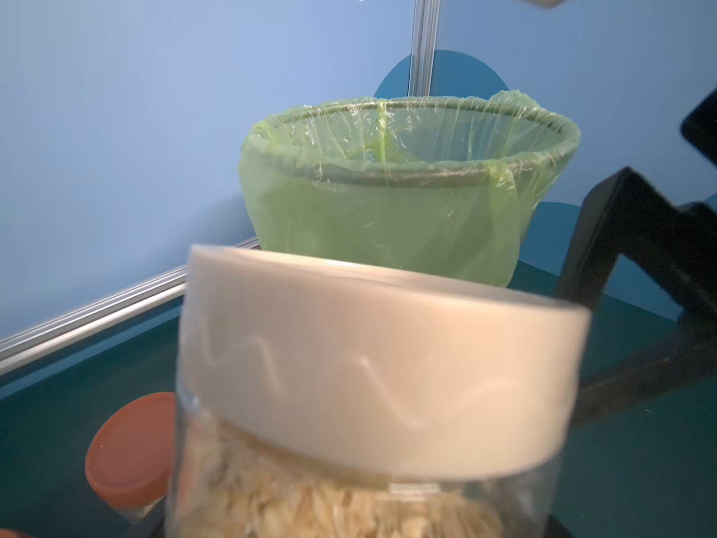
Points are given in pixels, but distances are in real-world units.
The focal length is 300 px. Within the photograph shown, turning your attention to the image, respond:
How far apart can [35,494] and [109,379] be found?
0.129m

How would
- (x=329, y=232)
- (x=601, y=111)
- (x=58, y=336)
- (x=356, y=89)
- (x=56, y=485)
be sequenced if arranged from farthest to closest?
(x=356, y=89) → (x=601, y=111) → (x=58, y=336) → (x=56, y=485) → (x=329, y=232)

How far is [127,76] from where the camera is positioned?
1.156 ft

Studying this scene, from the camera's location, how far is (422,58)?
623mm

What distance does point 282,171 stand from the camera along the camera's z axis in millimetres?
194

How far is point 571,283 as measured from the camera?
0.333 ft

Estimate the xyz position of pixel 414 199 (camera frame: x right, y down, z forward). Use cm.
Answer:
(3.1, -3.6, 17.8)

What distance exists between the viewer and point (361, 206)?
183mm

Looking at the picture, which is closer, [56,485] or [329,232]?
[329,232]

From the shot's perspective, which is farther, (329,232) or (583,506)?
(583,506)

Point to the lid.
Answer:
(382, 364)

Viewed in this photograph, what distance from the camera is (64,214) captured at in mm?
350

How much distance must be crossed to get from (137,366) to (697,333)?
0.510 meters

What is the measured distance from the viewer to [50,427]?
0.322 meters

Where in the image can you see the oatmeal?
[311, 506]

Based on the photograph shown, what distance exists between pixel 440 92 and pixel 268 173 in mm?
550

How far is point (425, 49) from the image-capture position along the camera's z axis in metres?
0.614

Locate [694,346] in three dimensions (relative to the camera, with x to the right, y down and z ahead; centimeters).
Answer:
(8.7, 1.9, 8.3)

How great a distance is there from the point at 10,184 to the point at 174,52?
0.229m
